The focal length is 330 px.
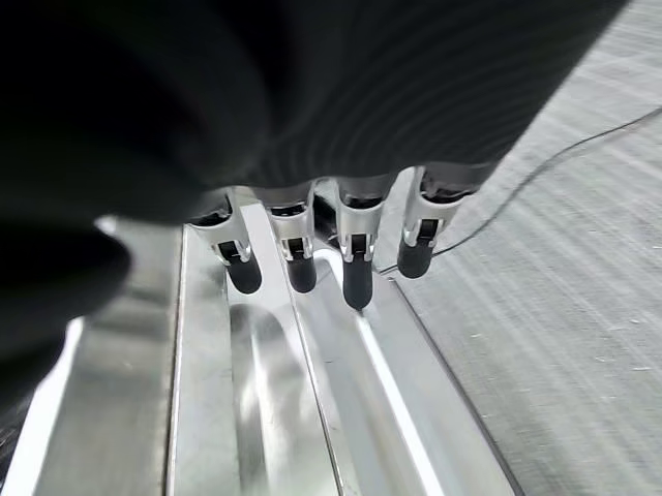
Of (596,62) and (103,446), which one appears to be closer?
(103,446)

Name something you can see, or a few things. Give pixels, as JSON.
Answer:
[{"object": "lowered steel door", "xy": [269, 393]}]

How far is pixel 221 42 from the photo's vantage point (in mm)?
45

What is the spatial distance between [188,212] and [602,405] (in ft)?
1.97

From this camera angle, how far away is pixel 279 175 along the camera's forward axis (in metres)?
0.07

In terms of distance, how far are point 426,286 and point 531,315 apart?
0.594 feet

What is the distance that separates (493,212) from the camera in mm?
625

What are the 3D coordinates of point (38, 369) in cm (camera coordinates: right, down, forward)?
(-5.7, 2.2, 6.8)

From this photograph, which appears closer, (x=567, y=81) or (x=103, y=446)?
(x=103, y=446)

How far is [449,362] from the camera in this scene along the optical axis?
23.12 inches

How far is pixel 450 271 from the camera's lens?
0.64 m

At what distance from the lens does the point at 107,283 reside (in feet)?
0.21

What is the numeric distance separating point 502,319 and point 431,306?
0.399 ft

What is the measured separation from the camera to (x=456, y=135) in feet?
0.23

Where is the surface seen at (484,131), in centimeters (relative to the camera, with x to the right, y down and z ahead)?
(3.7, -2.9, 7.0)

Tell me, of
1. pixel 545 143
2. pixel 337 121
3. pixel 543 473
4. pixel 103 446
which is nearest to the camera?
pixel 337 121

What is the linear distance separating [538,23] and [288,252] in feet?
0.35

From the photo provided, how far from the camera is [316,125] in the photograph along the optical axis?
0.06 meters
